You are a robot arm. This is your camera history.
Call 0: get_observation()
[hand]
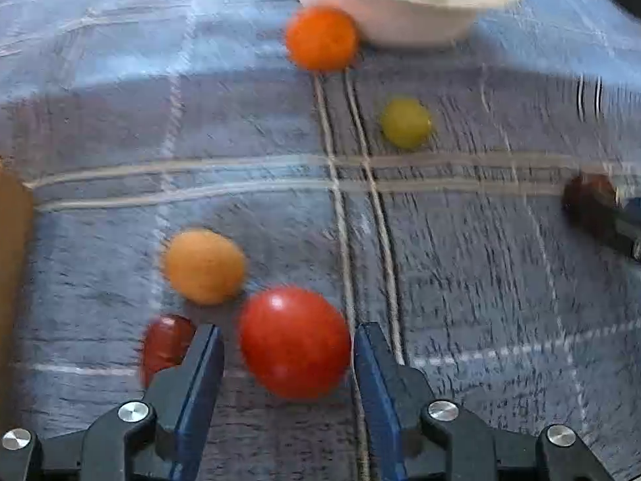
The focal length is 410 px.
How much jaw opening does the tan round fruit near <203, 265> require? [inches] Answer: 1.2 inches
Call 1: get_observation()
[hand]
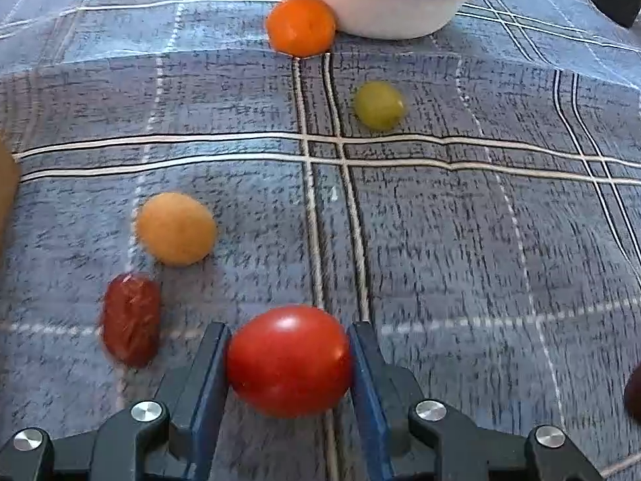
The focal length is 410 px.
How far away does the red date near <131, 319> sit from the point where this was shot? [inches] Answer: 4.6 inches
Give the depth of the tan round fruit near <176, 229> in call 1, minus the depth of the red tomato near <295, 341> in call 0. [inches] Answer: 0.9 inches
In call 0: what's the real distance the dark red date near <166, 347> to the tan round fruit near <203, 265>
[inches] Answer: 1.1 inches
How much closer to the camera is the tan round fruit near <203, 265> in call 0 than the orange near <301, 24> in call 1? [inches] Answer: 2.0 inches
